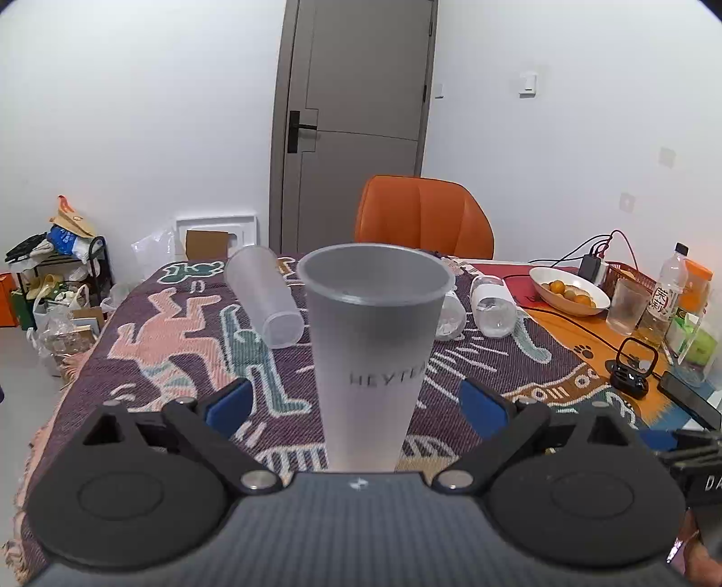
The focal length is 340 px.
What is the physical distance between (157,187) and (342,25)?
1.29 m

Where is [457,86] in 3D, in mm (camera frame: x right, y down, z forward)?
(496, -1070, 1369)

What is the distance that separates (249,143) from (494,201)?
1.21 metres

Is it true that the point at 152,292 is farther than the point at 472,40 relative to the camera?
No

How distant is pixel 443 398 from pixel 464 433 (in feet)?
0.17

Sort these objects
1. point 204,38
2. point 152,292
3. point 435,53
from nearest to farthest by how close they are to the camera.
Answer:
point 152,292
point 204,38
point 435,53

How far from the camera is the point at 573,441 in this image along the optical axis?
0.07m

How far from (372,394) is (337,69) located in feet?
5.86

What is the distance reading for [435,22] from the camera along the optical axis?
1403mm

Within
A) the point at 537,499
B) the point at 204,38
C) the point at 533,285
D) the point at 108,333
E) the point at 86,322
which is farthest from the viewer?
the point at 204,38

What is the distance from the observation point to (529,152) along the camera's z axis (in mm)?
1035

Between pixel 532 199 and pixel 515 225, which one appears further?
pixel 515 225

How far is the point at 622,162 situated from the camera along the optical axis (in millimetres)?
674

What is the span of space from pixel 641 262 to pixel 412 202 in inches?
27.90

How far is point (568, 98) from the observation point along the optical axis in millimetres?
802

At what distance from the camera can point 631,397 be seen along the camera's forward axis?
0.35 meters

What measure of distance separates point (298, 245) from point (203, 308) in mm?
1423

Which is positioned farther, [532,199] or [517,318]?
[532,199]

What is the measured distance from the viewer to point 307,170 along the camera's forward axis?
1.66 metres

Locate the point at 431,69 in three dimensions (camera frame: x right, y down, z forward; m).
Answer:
(0.420, -1.330, 1.550)

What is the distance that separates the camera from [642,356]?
441mm

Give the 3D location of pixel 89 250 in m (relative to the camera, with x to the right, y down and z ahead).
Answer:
(-1.356, -0.262, 1.281)

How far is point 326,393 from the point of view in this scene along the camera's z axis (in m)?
0.19
